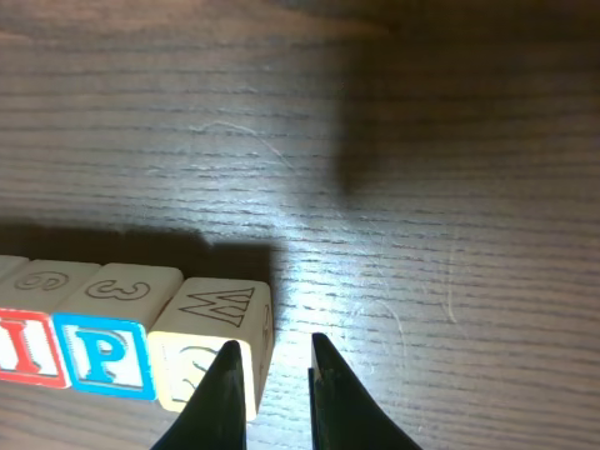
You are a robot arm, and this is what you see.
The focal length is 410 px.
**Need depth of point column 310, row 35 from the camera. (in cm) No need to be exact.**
About 10 cm.

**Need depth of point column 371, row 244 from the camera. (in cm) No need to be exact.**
About 12 cm.

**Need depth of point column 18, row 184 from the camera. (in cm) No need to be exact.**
About 13 cm.

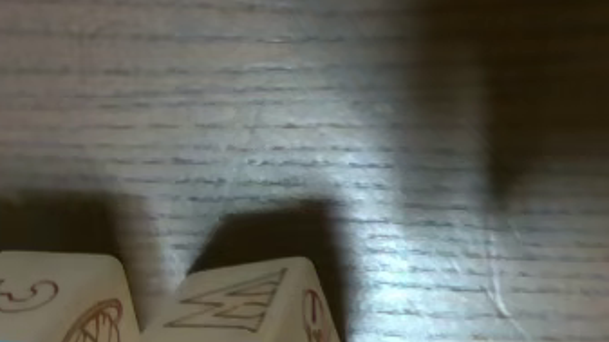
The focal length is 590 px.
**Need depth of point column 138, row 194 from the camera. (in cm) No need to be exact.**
About 13 cm.

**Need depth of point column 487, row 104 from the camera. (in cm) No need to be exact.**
About 10 cm.

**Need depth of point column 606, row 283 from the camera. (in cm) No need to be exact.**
About 11 cm.

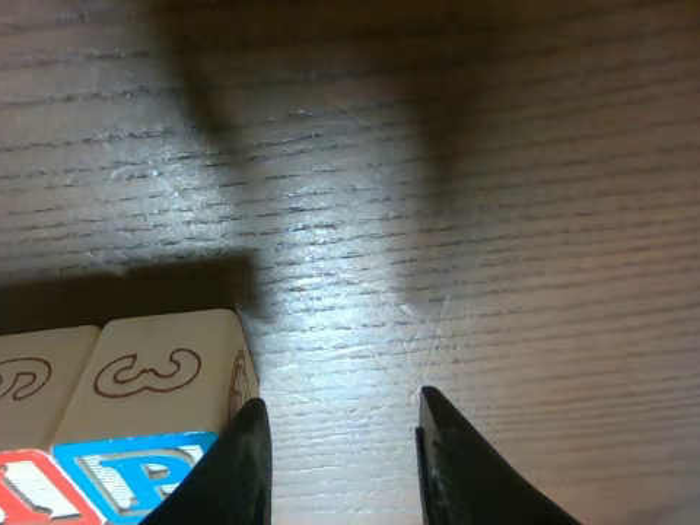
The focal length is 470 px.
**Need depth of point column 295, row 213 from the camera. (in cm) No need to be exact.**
About 9 cm.

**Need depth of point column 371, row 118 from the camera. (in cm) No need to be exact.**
About 8 cm.

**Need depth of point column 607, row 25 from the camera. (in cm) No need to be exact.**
About 7 cm.

